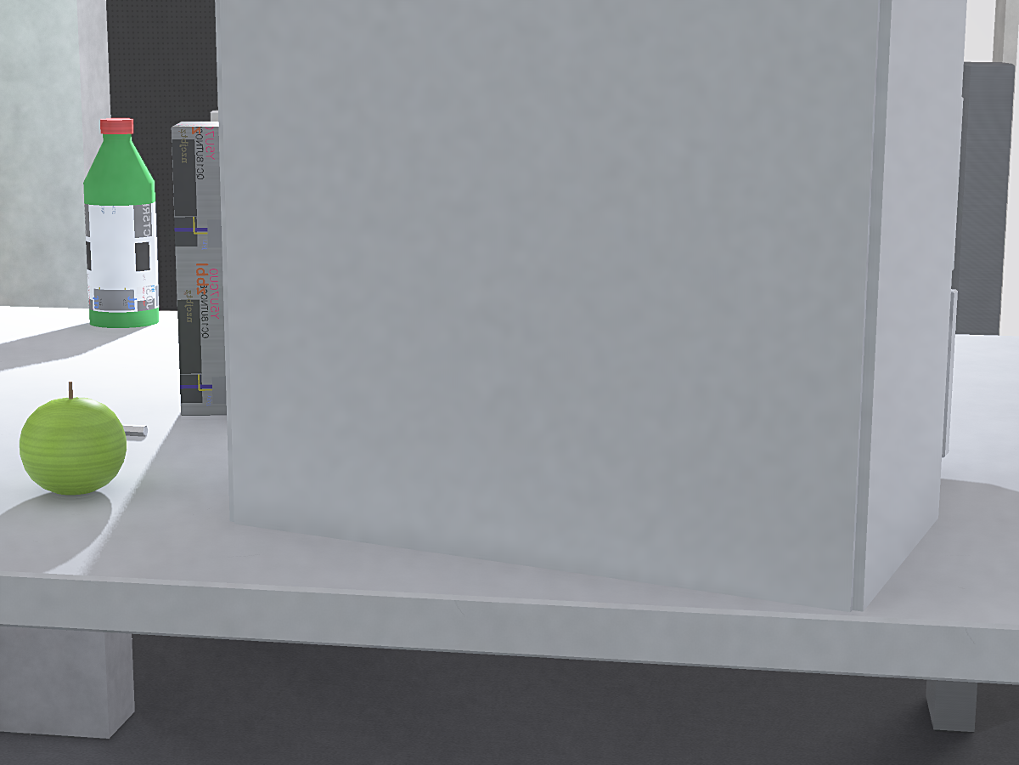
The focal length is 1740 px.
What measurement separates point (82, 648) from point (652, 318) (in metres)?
2.163

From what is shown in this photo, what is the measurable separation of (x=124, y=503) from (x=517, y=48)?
36.9cm

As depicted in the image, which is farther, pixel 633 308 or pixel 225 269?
pixel 225 269

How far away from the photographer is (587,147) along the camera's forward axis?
85.1 cm

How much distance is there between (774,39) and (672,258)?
0.115 meters

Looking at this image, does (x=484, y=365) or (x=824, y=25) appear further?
(x=484, y=365)

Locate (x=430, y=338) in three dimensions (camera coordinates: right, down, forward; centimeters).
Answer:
(-4.1, -2.3, 90.7)

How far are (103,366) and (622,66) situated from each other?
730 mm

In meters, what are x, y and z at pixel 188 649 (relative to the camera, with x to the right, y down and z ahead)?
(-0.605, 0.503, 3.268)

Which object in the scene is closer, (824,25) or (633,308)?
(824,25)

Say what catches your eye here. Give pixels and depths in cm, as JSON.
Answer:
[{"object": "bottle", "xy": [121, 233], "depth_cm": 160.5}]

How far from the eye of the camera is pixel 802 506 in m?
0.838

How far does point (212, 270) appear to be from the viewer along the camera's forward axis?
1.236m

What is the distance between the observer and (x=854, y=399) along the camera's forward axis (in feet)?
2.682

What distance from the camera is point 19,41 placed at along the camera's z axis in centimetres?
263.8

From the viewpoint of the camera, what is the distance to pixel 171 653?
3250mm

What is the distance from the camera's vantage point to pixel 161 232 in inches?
203.25

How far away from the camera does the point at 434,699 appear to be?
302.9cm
